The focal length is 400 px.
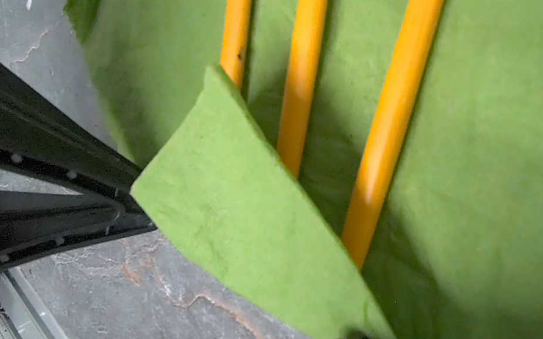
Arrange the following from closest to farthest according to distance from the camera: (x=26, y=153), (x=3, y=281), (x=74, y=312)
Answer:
(x=26, y=153)
(x=74, y=312)
(x=3, y=281)

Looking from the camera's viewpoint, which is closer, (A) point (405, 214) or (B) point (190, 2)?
(A) point (405, 214)

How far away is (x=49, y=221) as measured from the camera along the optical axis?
0.157m

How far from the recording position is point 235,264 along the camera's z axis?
0.395 ft

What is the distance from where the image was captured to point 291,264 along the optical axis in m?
0.105

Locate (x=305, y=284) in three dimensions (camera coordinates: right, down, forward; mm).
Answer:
(10, 27, 104)

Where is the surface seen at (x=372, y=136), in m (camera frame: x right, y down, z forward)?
(0.024, -0.007, 0.091)

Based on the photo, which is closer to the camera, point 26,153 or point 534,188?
point 534,188

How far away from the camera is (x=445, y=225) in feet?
0.277

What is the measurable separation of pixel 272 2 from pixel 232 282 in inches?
3.06

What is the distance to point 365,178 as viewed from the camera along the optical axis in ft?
0.307

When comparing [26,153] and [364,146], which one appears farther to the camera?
[26,153]

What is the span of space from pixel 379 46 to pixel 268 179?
0.136 ft

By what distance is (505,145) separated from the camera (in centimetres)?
7.3

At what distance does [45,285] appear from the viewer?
26.2 cm

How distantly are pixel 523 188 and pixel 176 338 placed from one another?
145 mm

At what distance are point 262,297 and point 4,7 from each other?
0.857 feet

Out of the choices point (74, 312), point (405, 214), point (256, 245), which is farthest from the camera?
point (74, 312)

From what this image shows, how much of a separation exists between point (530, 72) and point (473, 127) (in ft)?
0.049

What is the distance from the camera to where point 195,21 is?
0.137m

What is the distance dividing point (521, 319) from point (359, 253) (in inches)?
1.52

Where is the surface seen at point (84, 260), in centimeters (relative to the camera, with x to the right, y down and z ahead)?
(-9.0, 4.2, 22.5)

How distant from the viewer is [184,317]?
0.167 meters
